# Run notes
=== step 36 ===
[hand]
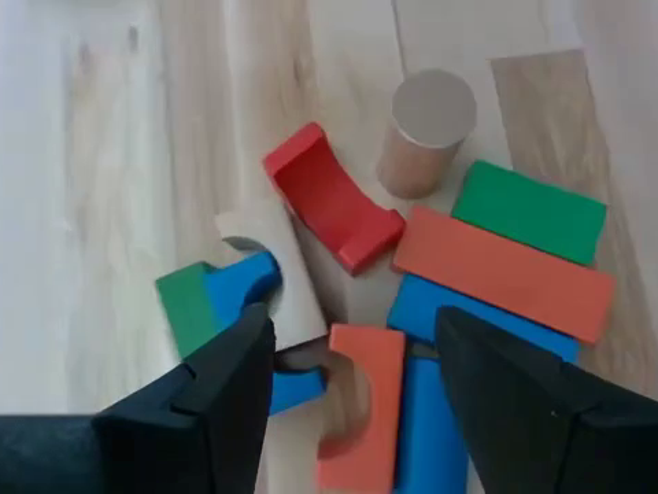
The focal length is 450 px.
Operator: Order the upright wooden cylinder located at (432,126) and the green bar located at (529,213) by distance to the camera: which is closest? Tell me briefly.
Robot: It looks like the upright wooden cylinder is nearer.
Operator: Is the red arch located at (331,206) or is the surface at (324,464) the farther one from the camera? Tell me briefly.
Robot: The farther one is the red arch located at (331,206).
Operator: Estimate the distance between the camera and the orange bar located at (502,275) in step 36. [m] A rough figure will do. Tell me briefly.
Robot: About 0.19 metres.
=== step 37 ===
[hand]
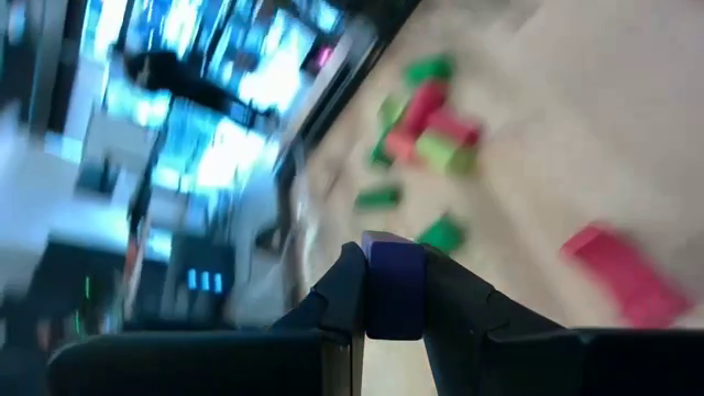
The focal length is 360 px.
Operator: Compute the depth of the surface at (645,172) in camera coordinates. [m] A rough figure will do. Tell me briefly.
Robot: It's roughly 0.24 metres from the lens.
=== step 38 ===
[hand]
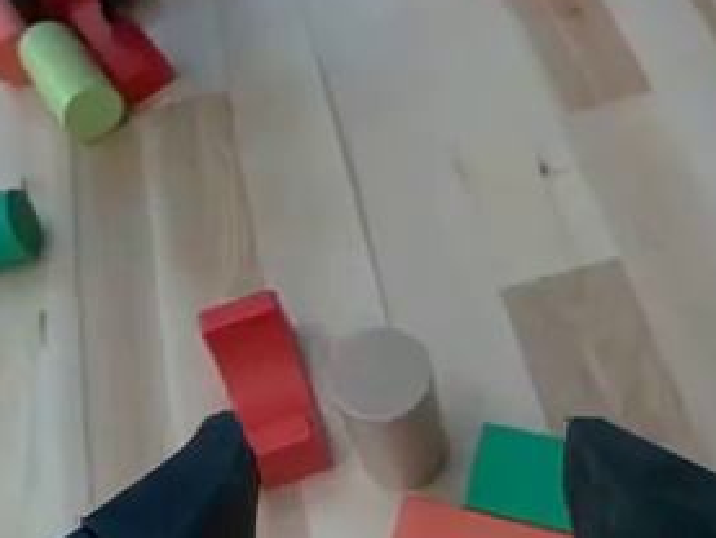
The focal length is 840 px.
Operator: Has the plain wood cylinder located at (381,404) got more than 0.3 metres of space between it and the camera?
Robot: Nope.
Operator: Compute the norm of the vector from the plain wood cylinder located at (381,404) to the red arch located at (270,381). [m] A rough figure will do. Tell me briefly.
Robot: 0.07 metres or so.
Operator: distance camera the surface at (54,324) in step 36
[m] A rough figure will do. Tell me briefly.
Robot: 0.20 metres from the camera.
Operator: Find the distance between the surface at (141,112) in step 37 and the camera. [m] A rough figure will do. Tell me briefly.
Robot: About 3.20 metres from the camera.
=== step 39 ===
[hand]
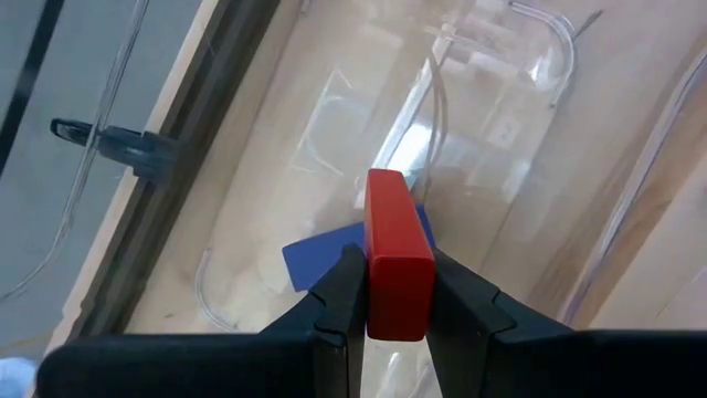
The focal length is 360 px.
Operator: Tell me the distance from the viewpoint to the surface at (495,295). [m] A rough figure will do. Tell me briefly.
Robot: 0.07 metres from the camera.
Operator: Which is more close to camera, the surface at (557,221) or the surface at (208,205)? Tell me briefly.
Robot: Should be the surface at (557,221).
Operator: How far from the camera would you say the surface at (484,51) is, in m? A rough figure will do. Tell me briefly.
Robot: Close to 0.19 metres.
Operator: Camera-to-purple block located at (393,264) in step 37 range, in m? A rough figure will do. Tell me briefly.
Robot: Looks like 0.09 metres.
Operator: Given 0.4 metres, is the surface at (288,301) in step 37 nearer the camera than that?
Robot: Nope.
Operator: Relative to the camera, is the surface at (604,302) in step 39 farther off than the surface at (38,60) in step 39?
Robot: Nope.
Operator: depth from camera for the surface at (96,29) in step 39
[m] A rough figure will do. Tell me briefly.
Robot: Depth: 0.23 metres.
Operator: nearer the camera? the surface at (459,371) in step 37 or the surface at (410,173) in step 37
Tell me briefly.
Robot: The surface at (459,371) in step 37.
